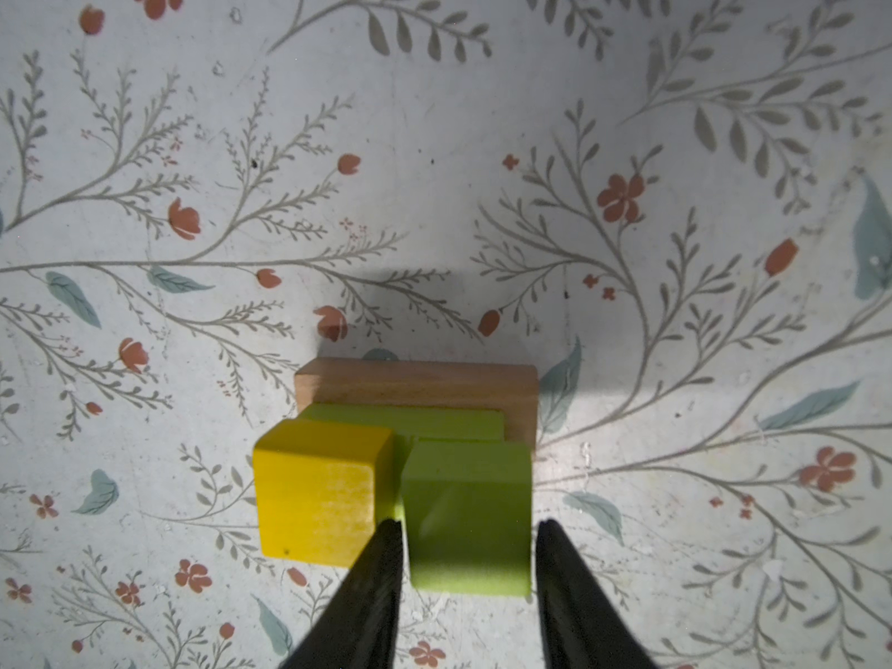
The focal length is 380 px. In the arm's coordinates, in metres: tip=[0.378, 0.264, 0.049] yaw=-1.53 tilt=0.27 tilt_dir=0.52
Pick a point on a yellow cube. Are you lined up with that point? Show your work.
Yellow cube: pixel (320, 465)
Where the gripper would land: (467, 540)
Gap right in the image ≈ -0.033 m
Gap up in the image ≈ 0.022 m
Image right, in the arm's axes = (cos(yaw), sin(yaw)) = (cos(-1.53), sin(-1.53)) = (0.041, -0.999)
Image up, in the arm's axes = (-sin(yaw), cos(yaw)) = (0.999, 0.041)
Move = gap right × image right + gap up × image up = -0.033 × (0.041, -0.999) + 0.022 × (0.999, 0.041) = (0.021, 0.034) m
Goal = tip + move = (0.378, 0.264) + (0.021, 0.034) = (0.399, 0.298) m
Length of the move = √(0.021² + 0.034²) = 0.040 m
Lined up (within 0.02 m)? 0.040 ≥ 0.02, so no
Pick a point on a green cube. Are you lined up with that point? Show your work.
Green cube: pixel (465, 484)
Where the gripper would land: (467, 540)
Gap right in the image ≈ 0.000 m
Gap up in the image ≈ 0.020 m
Image right, in the arm's axes = (cos(yaw), sin(yaw)) = (cos(-1.53), sin(-1.53)) = (0.041, -0.999)
Image up, in the arm's axes = (-sin(yaw), cos(yaw)) = (0.999, 0.041)
Move = gap right × image right + gap up × image up = 0.000 × (0.041, -0.999) + 0.020 × (0.999, 0.041) = (0.020, 0.001) m
Goal = tip + move = (0.378, 0.264) + (0.020, 0.001) = (0.398, 0.265) m
Length of the move = √(0.020² + 0.001²) = 0.02002 m
Lined up (within 0.02 m)? 0.02002 ≥ 0.02, so no
